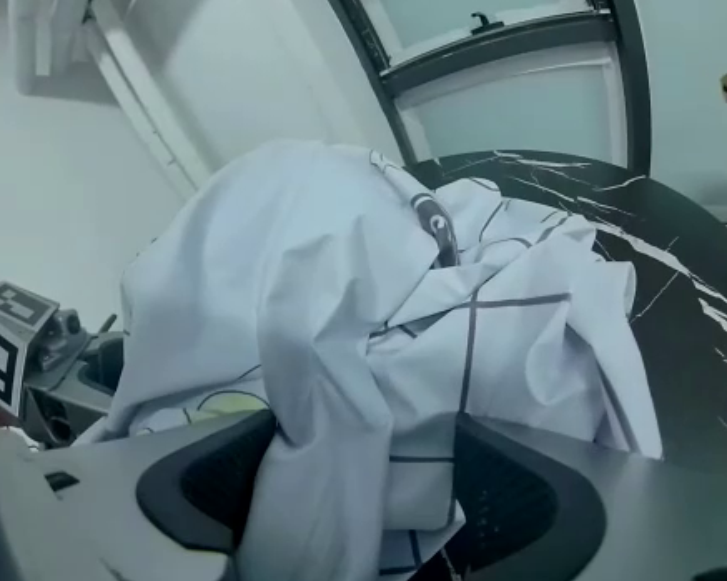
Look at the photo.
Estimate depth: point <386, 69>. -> 756 mm
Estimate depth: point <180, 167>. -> 849 mm
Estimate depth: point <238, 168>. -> 138 mm
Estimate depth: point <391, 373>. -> 104 mm
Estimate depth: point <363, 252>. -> 120 mm
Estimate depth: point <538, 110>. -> 688 mm
